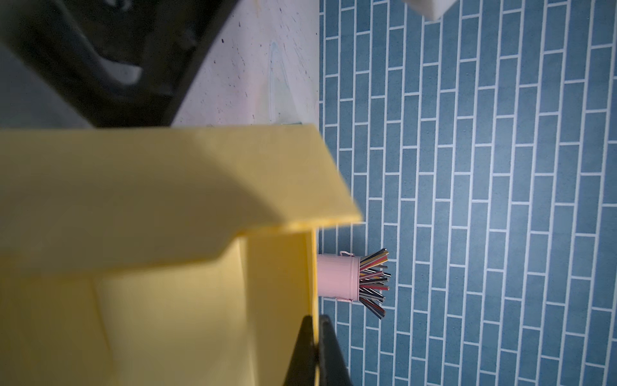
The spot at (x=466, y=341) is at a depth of 57 centimetres.
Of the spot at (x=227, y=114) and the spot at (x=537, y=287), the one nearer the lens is the spot at (x=227, y=114).
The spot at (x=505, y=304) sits 54 centimetres from the camera.
